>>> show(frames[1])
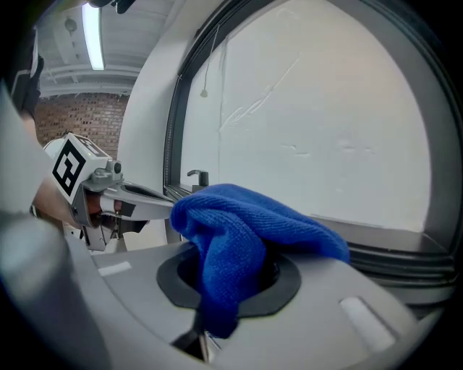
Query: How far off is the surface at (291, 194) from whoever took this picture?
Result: about 15.5 centimeters
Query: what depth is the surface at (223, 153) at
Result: about 28.3 centimeters
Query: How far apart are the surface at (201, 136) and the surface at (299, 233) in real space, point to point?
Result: about 42.3 centimeters
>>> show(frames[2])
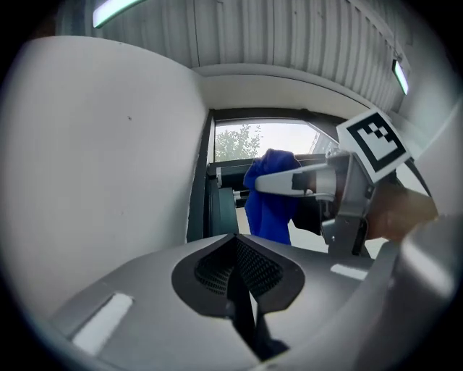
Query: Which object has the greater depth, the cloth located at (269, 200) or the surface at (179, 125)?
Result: the surface at (179, 125)
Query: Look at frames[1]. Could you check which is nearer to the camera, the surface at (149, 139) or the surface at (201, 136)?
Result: the surface at (201, 136)
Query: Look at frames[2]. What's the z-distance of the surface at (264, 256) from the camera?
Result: about 6.9 centimeters
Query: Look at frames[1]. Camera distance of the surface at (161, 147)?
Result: about 59.9 centimeters
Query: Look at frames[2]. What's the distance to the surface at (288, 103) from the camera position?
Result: about 86.8 centimeters
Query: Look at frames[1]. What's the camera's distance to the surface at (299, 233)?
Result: about 6.0 centimeters
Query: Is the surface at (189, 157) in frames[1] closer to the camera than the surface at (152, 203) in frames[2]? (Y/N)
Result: N
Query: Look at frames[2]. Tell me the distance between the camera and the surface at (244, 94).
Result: about 79.6 centimeters
